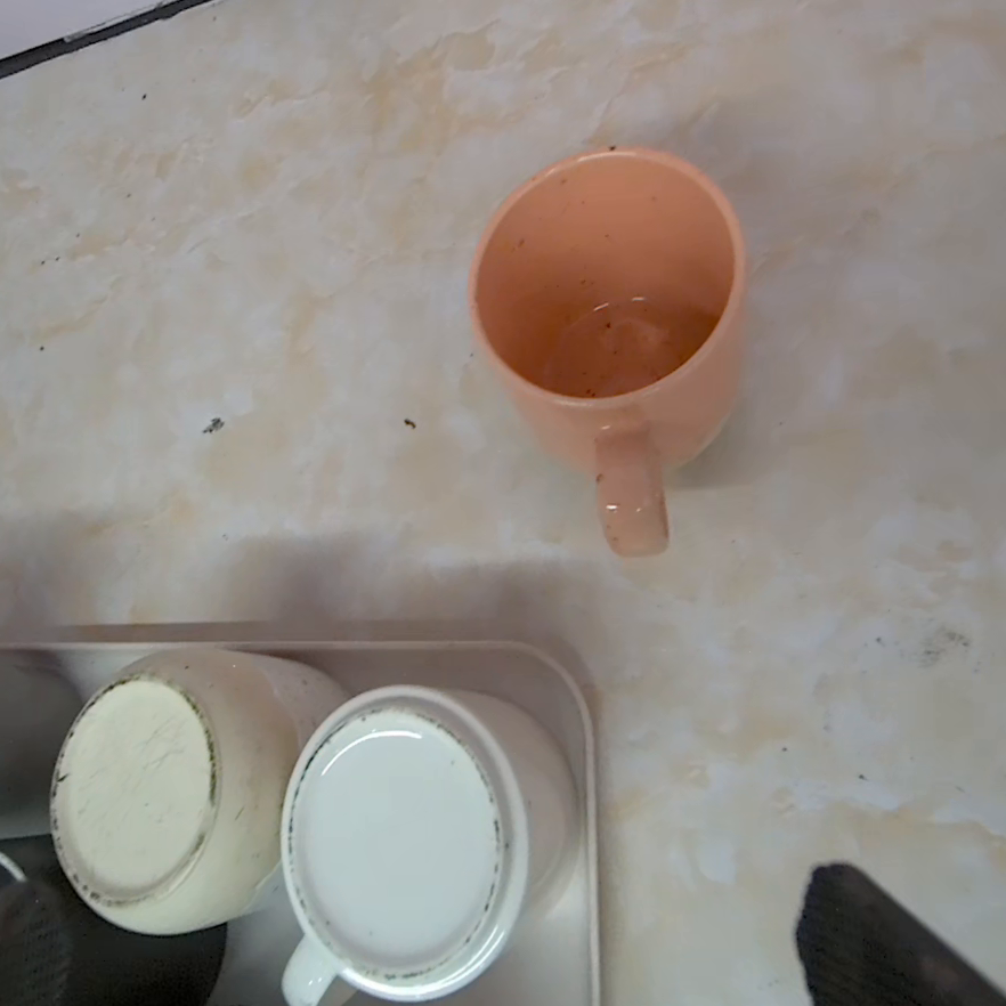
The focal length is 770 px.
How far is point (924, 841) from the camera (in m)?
0.25
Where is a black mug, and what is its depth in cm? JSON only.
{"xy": [137, 979], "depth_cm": 27.4}
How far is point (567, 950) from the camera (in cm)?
27.5
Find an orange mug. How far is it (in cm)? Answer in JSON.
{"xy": [609, 257], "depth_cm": 30.5}
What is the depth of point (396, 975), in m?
0.22
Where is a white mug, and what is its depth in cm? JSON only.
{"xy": [427, 827], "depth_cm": 22.6}
